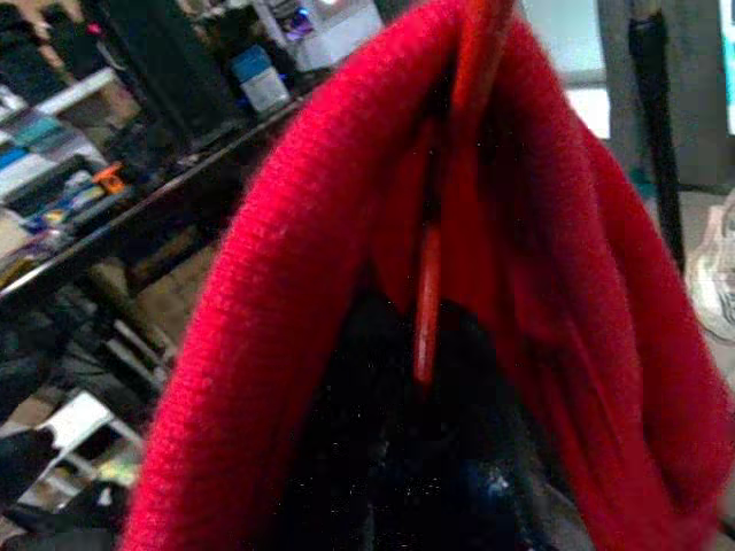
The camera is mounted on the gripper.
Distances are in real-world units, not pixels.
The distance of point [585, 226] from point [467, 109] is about 2 cm.
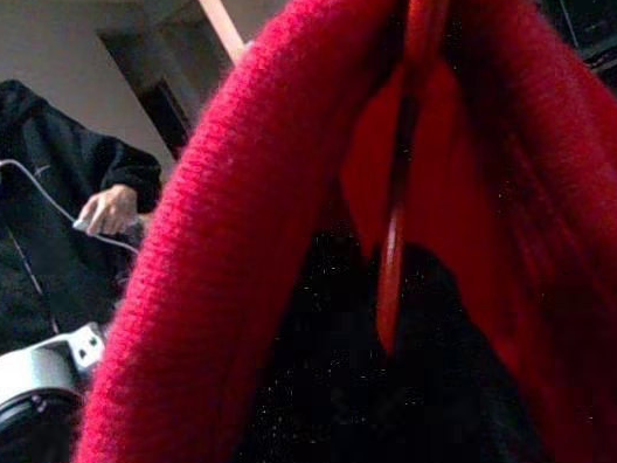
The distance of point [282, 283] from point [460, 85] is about 4 cm.
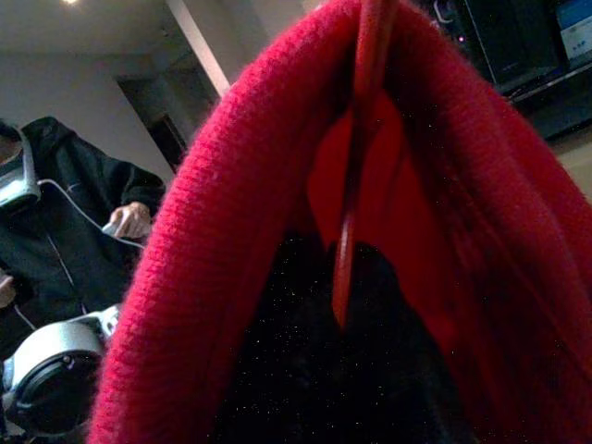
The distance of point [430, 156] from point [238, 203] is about 4 cm.
